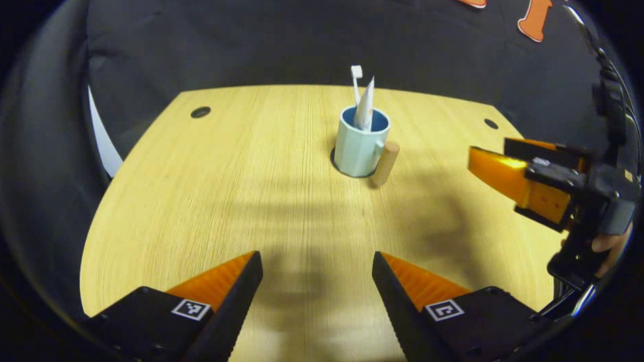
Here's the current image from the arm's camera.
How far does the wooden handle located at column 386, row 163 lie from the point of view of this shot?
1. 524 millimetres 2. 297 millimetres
2.

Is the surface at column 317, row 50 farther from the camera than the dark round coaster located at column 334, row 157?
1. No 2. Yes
2.

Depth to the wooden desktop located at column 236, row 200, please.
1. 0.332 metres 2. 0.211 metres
1.

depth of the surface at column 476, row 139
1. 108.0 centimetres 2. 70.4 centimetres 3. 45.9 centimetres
3.

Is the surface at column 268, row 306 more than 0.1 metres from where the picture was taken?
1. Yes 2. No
1.

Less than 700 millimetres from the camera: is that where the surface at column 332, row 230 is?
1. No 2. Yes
2.

